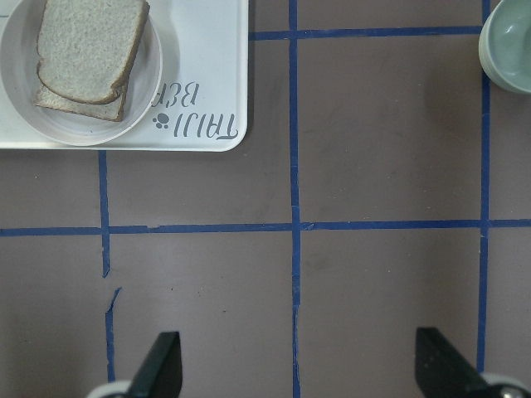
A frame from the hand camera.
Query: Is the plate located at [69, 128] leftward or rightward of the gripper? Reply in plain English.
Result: Pretty sure it's left.
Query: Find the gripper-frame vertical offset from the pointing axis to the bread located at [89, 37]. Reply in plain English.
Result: That's 209 mm up, gripper frame.
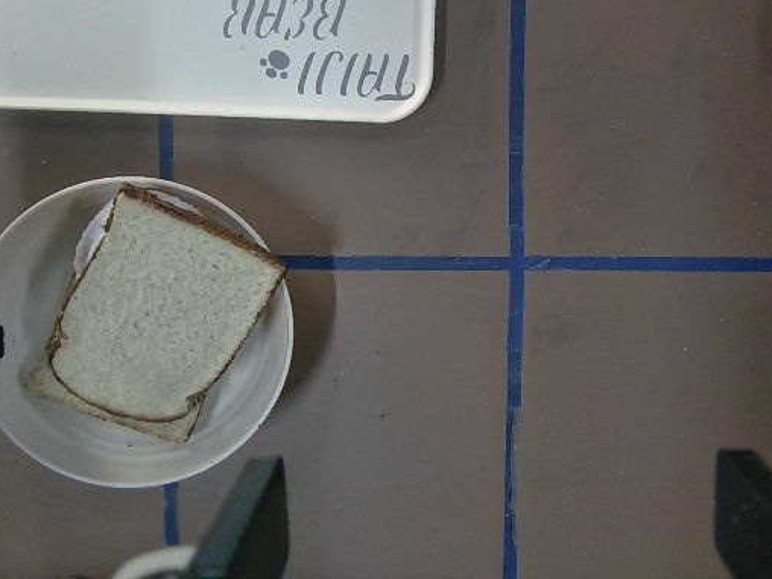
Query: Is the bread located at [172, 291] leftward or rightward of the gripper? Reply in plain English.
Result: Pretty sure it's left.
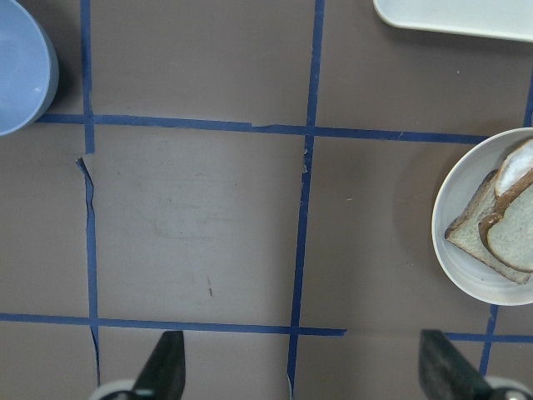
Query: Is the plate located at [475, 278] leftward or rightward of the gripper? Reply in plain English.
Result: Pretty sure it's right.
